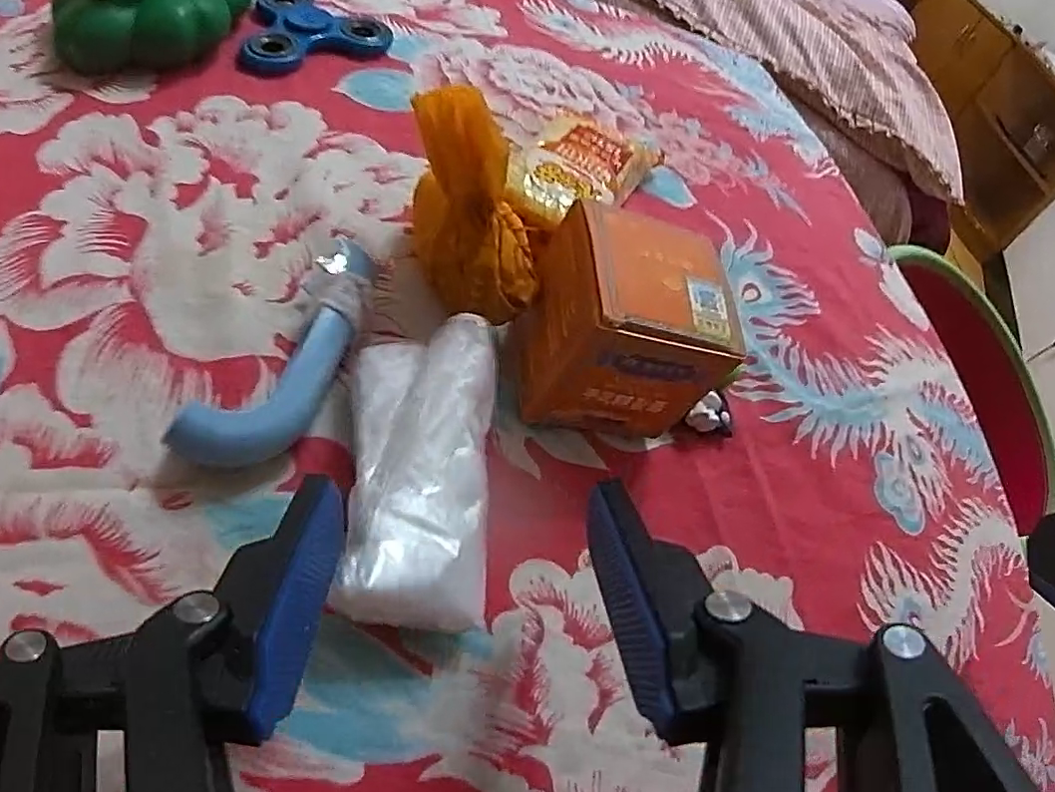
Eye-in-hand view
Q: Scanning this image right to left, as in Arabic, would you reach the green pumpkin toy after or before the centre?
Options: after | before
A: after
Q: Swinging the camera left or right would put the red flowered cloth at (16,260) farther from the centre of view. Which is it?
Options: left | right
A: right
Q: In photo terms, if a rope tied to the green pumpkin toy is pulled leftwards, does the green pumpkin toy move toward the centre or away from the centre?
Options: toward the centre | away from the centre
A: away from the centre
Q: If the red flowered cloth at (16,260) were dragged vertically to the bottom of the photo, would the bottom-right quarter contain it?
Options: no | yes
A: no
